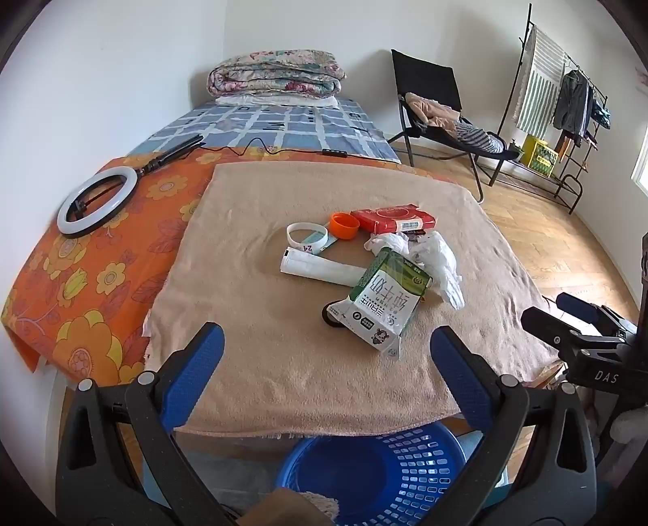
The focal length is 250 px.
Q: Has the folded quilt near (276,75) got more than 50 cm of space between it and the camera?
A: yes
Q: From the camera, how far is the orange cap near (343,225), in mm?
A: 369 mm
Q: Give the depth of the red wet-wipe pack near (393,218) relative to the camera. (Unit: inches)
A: 15.3 in
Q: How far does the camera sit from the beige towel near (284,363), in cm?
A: 24.6 cm
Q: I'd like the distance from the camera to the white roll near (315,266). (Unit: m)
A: 0.326 m
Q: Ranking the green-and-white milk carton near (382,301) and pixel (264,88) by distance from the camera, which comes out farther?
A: pixel (264,88)
